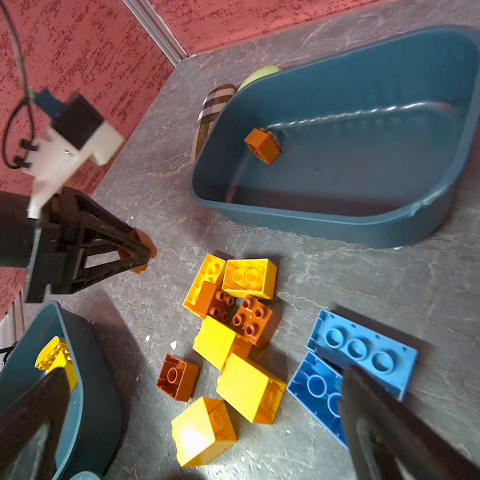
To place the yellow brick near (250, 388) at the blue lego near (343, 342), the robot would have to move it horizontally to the right in the image.
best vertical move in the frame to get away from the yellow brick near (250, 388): up
